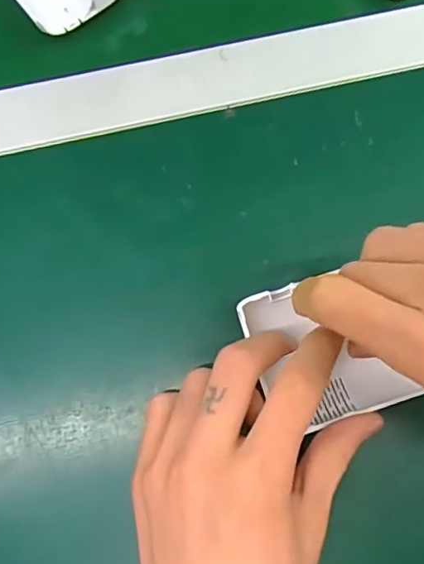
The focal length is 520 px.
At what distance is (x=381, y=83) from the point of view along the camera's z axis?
30.6 cm

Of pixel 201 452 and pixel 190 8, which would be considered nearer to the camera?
pixel 201 452

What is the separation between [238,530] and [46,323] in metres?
0.152

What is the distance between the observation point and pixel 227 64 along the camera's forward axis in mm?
315

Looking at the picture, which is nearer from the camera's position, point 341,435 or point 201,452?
point 201,452

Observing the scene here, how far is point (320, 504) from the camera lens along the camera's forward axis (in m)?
0.229

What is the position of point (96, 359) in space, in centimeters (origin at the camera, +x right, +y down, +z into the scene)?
(-6.2, 4.1, 28.5)

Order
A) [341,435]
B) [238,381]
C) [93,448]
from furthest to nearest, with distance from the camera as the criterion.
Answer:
[93,448], [341,435], [238,381]

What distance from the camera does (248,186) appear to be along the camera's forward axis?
300mm

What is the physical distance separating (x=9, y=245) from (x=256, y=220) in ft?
0.454

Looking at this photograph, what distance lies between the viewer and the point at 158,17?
35.7cm

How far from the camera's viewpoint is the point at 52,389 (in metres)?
0.282

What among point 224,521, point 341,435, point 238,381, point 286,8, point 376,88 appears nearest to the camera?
point 224,521

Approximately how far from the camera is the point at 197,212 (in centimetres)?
29.8

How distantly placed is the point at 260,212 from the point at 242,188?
0.058ft

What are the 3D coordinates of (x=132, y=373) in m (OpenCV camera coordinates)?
(-0.042, 0.049, 0.283)

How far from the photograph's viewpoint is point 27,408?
0.279 metres

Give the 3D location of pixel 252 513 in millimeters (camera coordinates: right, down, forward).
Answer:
(15, 86, 199)

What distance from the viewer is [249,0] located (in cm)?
36.0

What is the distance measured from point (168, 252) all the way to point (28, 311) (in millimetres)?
83

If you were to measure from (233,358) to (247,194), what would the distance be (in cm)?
11.1

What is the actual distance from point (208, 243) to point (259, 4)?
0.188 meters

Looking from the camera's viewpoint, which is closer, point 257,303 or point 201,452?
point 201,452
